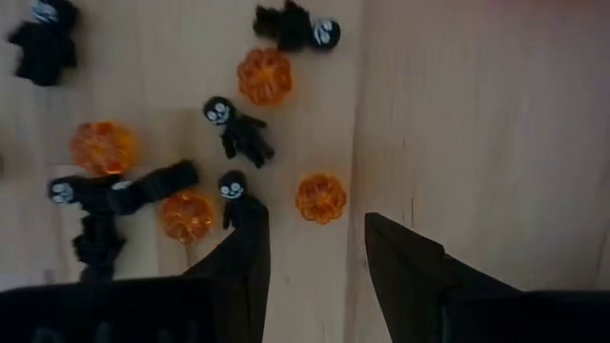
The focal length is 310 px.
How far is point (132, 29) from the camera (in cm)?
12.7
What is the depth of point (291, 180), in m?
0.144
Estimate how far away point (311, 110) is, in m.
0.138
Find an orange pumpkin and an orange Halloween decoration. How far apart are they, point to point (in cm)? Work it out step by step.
Orange pumpkin: at (102, 144), depth ≈ 12.9 cm
Orange Halloween decoration: at (263, 70), depth ≈ 12.8 cm
Offset across the image ≈ 7.5 cm
Depth offset = 12.9 − 12.8 = 0.1 cm
Total distance = √(offset across the image² + depth offset²) = √(7.5² + 0.1²) = 7.5 cm
